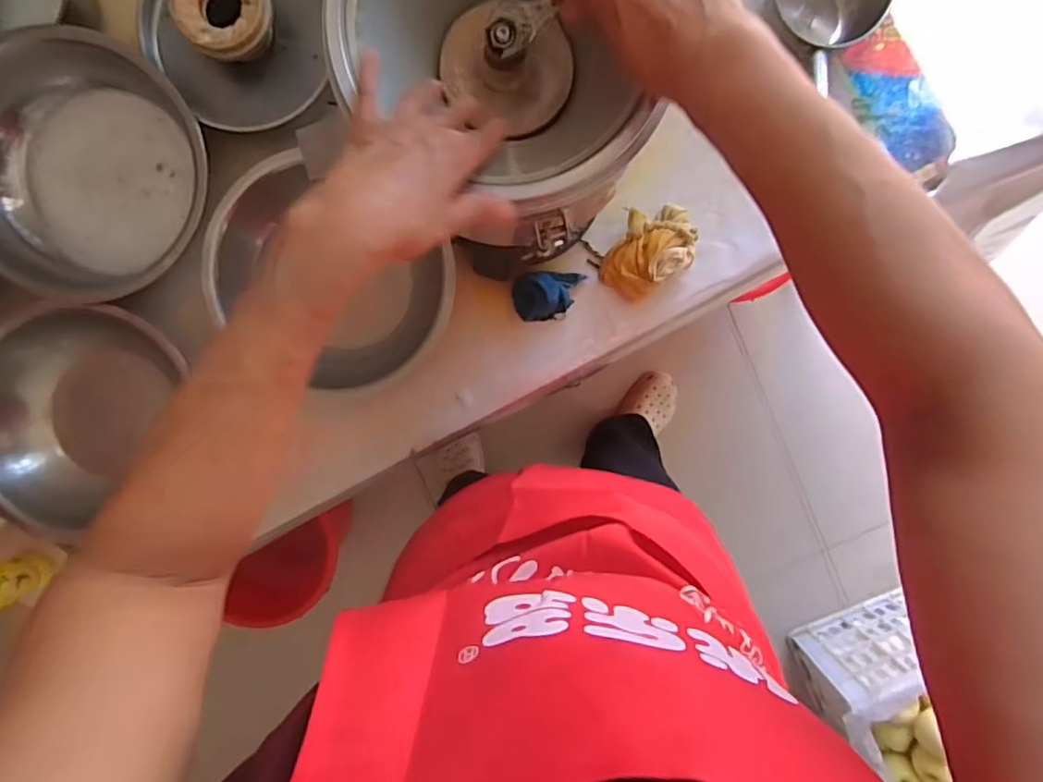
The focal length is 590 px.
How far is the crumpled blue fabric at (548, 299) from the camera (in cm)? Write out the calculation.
Endpoints: (515, 279), (584, 279)
True span ≈ 9.5 cm
Span in pixels = 584 - 515 = 69 px
Depth = focal length × true span / span in pixels = 590 × 9.5 / 69 = 81.2 cm
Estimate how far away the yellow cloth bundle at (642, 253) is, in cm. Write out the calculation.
Endpoints: (601, 258), (694, 258)
True span ≈ 12.4 cm
Span in pixels = 694 - 601 = 93 px
Depth = focal length × true span / span in pixels = 590 × 12.4 / 93 = 78.7 cm
